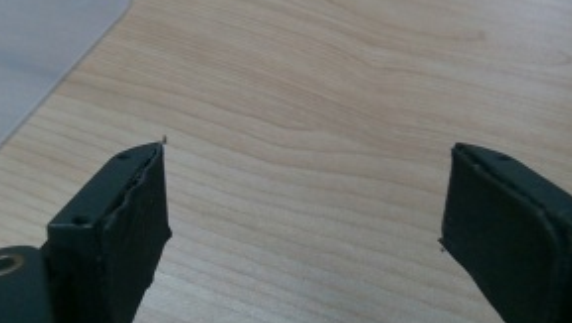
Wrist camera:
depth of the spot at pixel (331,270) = 147 mm
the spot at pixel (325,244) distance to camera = 152 mm
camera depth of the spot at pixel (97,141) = 171 mm
